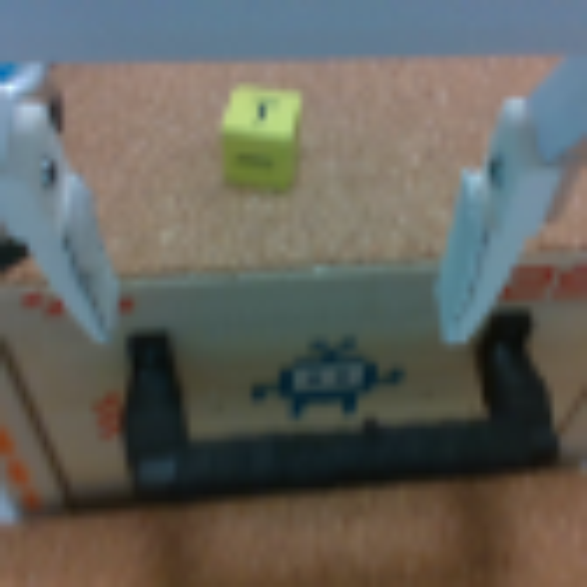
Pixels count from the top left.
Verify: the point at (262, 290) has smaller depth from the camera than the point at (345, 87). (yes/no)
Yes.
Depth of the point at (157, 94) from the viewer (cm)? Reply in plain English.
40.4 cm from the camera.
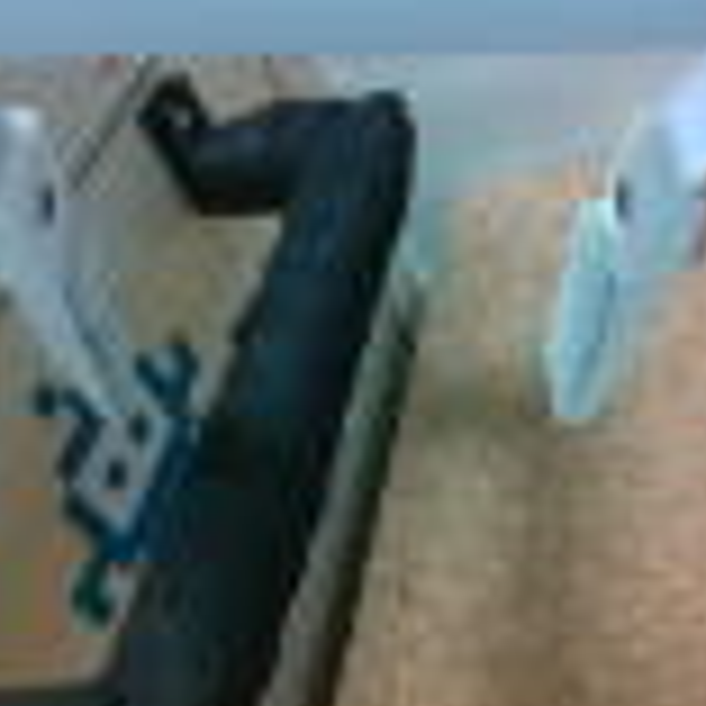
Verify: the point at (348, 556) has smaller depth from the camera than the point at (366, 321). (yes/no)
No.
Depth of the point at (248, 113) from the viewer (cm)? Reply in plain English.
30.3 cm from the camera.
